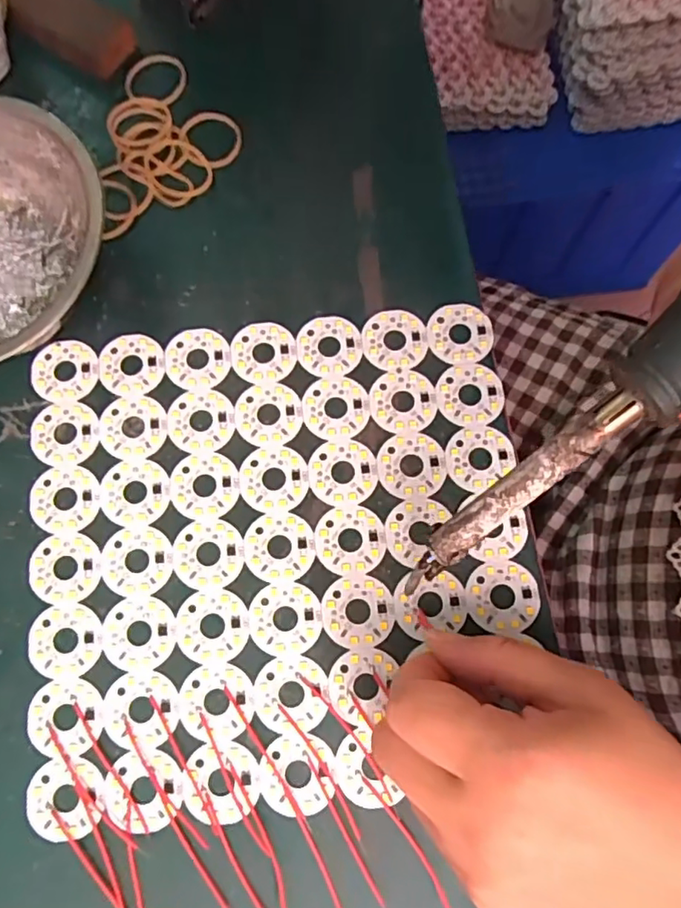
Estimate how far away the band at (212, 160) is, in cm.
29.3
